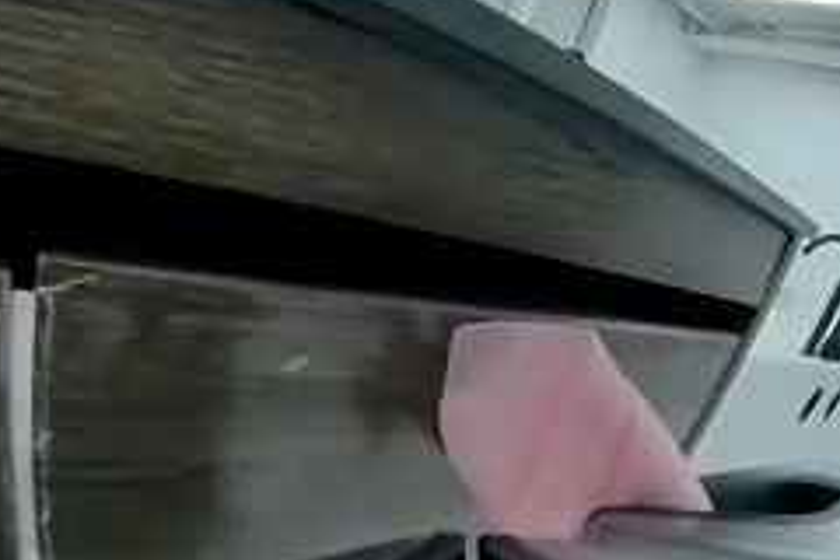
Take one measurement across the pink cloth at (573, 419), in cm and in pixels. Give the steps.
Actual span ≈ 7.6 cm
Opposite edges: (447, 448), (649, 403)
Apparent span = √((649 - 447)² + (448 - 403)²) = 207 px
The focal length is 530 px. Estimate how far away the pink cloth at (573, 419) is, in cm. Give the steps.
Distance from the camera = focal length · actual span / apparent span = 530 · 7.6 / 207 = 19.5 cm
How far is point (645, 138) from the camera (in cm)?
19.1
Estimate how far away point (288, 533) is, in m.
0.185
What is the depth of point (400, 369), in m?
0.181
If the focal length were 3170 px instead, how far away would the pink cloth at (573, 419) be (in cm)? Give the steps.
Distance from the camera = focal length · actual span / apparent span = 3170 · 7.6 / 207 = 116.4 cm
